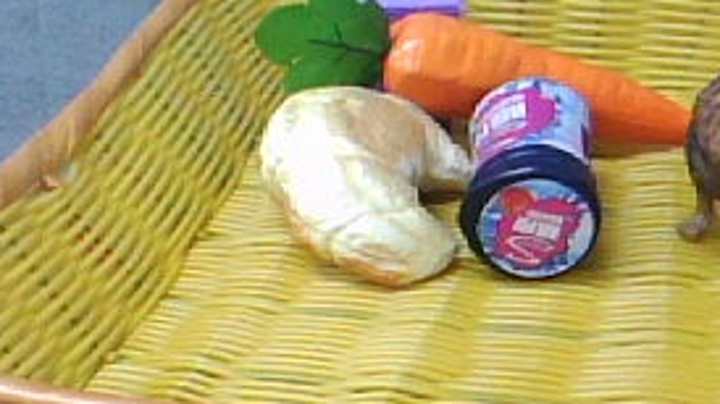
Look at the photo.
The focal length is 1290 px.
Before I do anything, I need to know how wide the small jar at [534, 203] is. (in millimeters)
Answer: 42 millimeters
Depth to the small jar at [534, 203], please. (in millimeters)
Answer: 452 millimeters
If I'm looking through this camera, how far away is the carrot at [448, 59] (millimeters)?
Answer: 514 millimeters
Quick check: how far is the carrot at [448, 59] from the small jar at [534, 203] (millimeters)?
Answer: 90 millimeters
